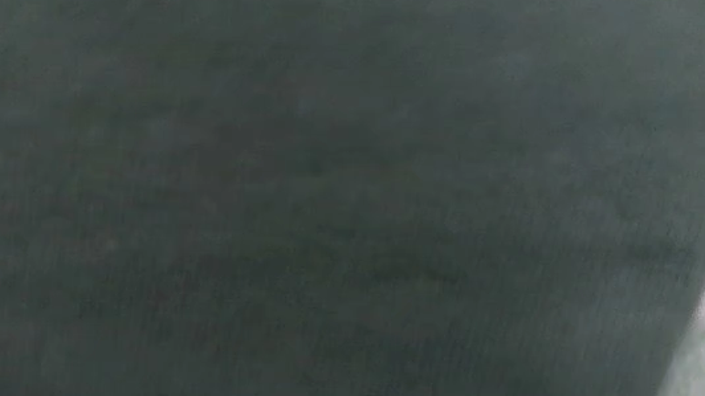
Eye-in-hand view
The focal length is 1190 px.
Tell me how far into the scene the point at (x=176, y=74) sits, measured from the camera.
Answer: approximately 9.9cm
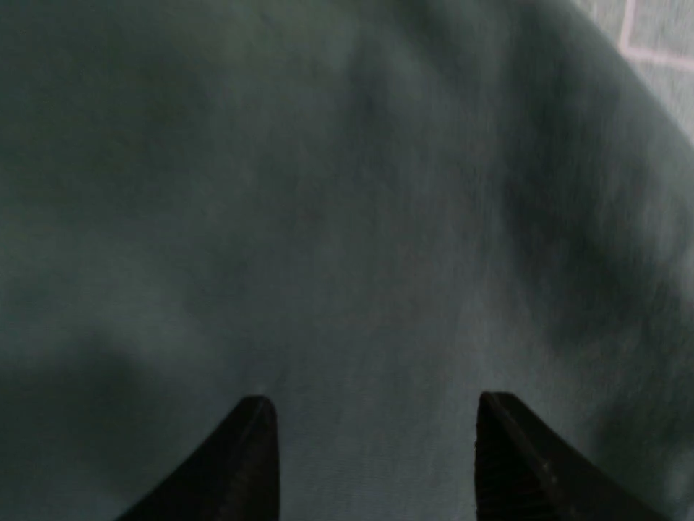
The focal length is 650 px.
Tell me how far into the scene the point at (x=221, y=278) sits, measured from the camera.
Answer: approximately 18.3cm
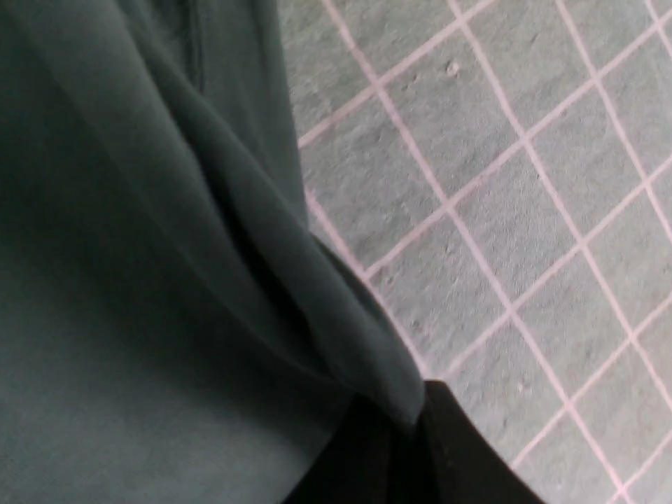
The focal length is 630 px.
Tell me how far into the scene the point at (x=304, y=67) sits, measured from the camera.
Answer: approximately 19.3cm
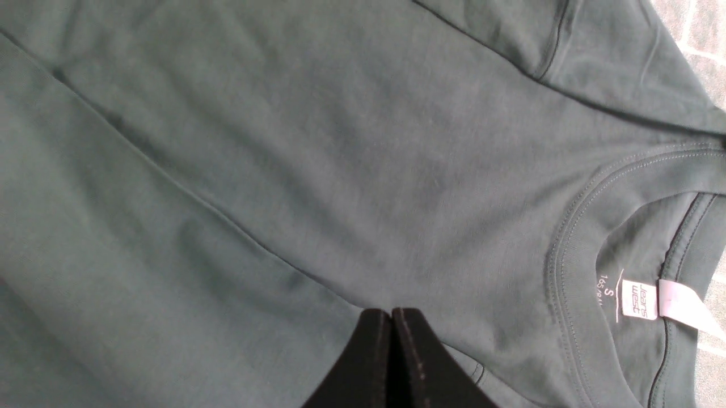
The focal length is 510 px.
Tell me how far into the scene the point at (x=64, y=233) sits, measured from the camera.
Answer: approximately 21.7cm
